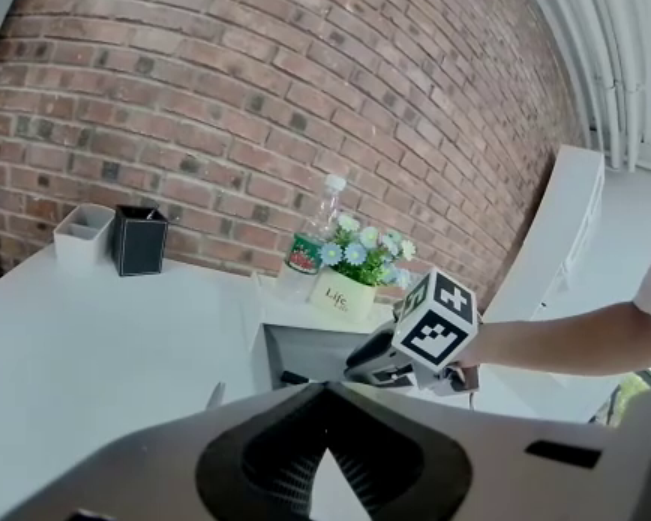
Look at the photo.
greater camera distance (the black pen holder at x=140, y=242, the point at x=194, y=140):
point at x=194, y=140
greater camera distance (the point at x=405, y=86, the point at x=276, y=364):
point at x=405, y=86
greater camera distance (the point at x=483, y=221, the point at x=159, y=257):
point at x=483, y=221
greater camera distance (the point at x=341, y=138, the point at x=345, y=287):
point at x=341, y=138
